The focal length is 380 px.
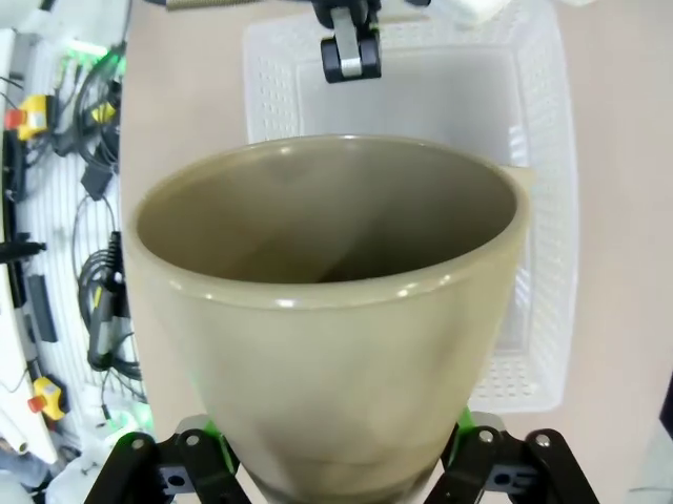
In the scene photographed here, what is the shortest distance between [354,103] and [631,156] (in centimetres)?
24.6

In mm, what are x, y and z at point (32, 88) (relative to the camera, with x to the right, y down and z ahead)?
(-655, -377, 558)

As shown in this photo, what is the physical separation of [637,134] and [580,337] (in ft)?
0.613

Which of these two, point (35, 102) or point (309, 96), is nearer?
point (309, 96)

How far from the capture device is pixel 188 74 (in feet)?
1.081

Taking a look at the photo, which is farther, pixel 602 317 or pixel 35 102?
pixel 35 102

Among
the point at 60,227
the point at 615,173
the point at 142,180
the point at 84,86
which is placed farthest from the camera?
the point at 60,227

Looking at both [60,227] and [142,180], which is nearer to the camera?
[142,180]

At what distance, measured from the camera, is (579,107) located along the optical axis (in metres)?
0.252

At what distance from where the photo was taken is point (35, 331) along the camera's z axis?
0.677m

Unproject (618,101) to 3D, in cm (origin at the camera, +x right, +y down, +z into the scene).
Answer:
(24.0, -14.0, 24.0)

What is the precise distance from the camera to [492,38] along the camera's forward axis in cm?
26.0

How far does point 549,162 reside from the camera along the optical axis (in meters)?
0.268

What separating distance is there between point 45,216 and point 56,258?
0.091 metres

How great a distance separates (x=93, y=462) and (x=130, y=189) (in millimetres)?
501

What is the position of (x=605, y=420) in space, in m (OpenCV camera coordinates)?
(0.265, 0.155, 0.288)

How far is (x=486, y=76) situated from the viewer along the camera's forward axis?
268 mm

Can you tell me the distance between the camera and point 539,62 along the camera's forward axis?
0.254m

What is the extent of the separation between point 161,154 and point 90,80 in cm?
32.8

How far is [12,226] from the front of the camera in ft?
2.114

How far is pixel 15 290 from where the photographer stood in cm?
64.2

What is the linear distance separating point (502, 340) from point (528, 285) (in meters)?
0.053

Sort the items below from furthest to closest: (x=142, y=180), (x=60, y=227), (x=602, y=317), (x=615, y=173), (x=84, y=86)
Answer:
(x=60, y=227) → (x=84, y=86) → (x=142, y=180) → (x=602, y=317) → (x=615, y=173)
